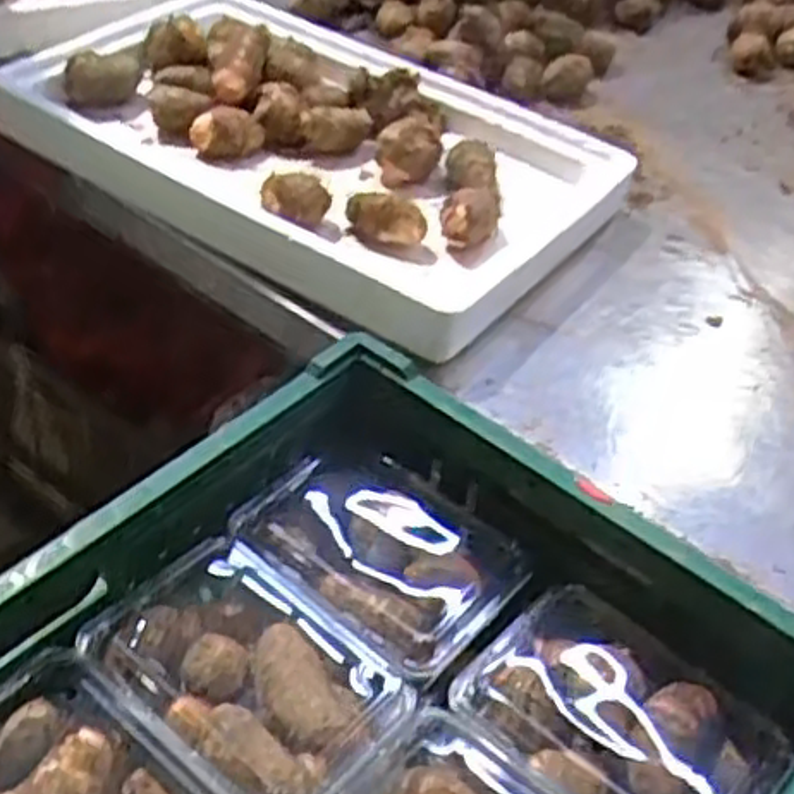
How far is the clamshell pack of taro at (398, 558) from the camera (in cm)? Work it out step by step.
Edge pixels: (290, 472), (484, 630)
Real size ≈ 16.8 cm
Apparent size = sqrt((484 - 290)^2 + (630 - 472)^2) = 250 px
Focal length ≈ 1030 px
Distance from the camera = focal length * real size / apparent size = 1030 * 16.8 / 250 = 69.2 cm
